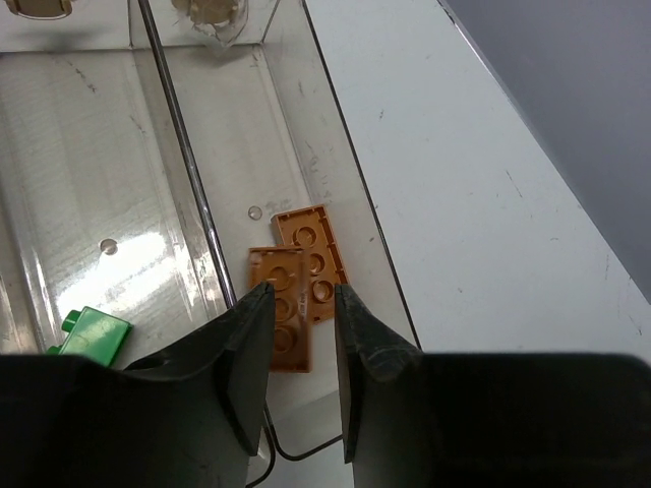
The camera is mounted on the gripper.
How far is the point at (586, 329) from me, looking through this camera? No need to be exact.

32 cm.

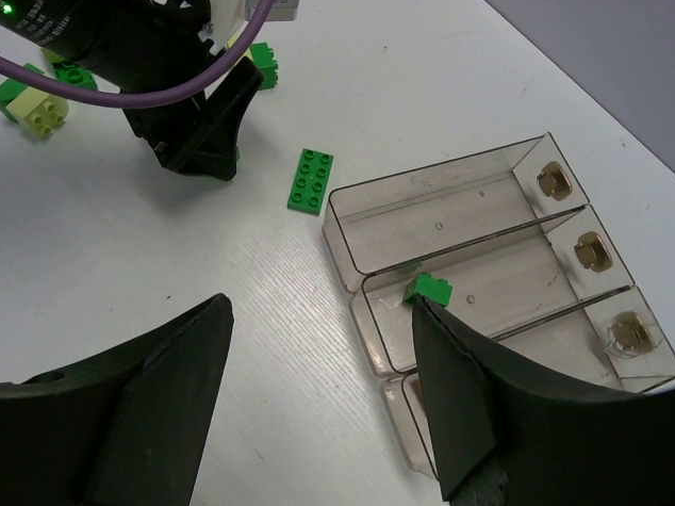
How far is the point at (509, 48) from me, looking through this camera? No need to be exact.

51 cm.

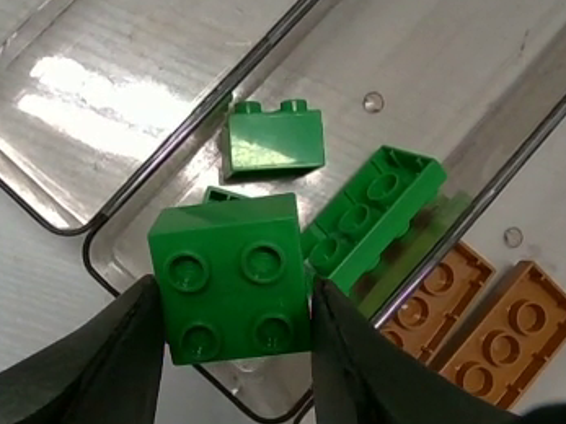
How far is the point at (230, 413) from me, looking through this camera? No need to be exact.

24 cm.

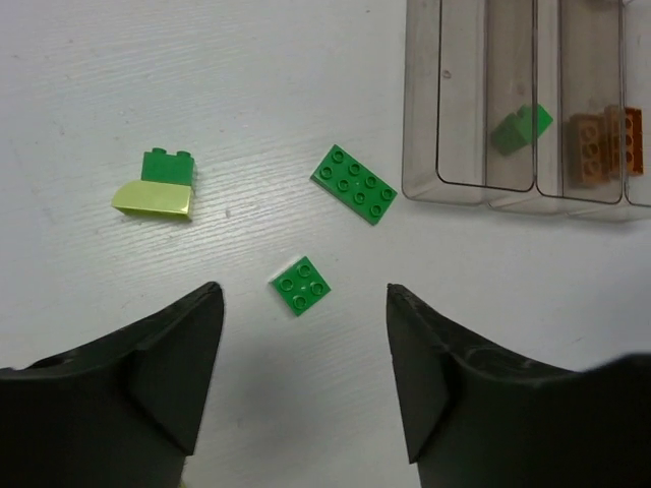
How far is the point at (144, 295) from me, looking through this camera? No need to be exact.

28 cm.

